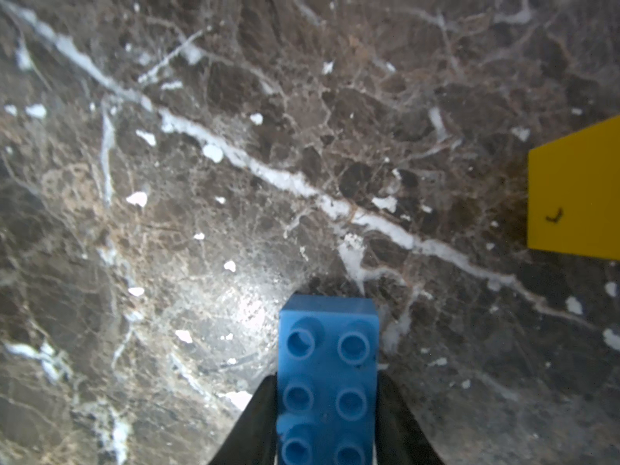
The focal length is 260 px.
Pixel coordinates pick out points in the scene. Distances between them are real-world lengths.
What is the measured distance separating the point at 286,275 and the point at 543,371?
10.0 centimetres

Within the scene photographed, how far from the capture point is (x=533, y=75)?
0.284 feet

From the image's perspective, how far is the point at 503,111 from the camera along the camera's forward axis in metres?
0.088

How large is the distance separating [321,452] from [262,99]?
11.5 cm

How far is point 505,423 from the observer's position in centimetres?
9.2

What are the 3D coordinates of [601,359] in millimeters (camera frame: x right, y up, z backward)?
(104, -42, -87)

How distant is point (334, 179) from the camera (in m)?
0.097

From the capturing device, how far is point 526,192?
0.088 metres

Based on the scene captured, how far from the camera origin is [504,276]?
0.090 metres

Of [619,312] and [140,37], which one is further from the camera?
[140,37]

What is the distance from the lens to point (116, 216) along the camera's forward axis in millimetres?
110

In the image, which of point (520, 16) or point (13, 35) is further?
point (13, 35)

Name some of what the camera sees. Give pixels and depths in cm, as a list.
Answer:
- yellow brick (613, 193): 5.9 cm

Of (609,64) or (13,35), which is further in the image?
(13,35)

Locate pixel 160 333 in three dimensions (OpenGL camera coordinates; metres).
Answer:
(-0.061, -0.039, -0.110)

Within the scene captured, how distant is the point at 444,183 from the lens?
0.302 ft

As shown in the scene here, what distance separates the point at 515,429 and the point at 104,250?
173mm

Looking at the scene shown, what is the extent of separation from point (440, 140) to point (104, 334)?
0.499ft
